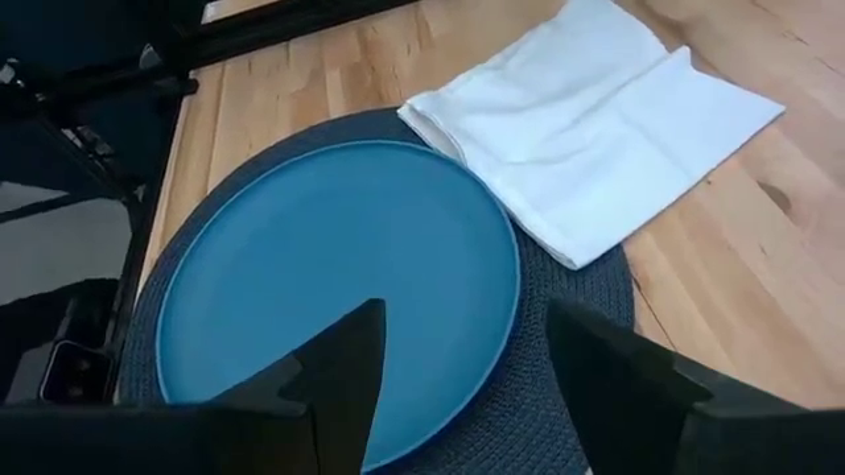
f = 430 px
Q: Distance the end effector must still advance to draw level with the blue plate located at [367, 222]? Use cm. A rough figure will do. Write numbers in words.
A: twenty-four centimetres
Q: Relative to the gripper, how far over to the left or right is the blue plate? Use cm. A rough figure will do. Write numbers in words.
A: left six centimetres
